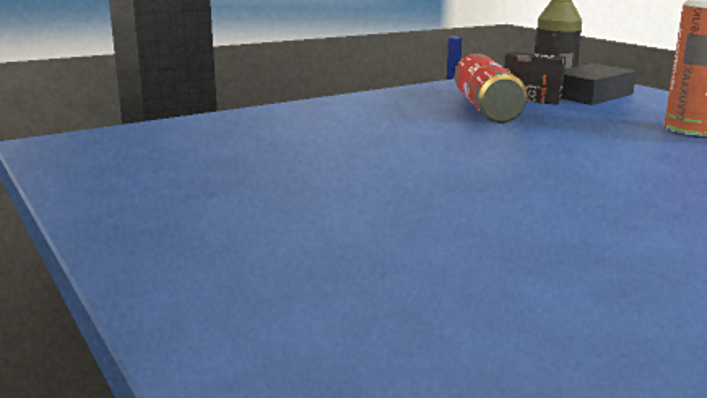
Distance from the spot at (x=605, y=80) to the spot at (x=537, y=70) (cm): 8.6
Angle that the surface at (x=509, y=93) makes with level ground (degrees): 90
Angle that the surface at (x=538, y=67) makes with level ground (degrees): 89
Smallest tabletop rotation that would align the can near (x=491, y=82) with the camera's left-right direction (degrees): 87
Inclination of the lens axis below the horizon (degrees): 22
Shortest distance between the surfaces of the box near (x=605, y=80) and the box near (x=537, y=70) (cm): 1.0
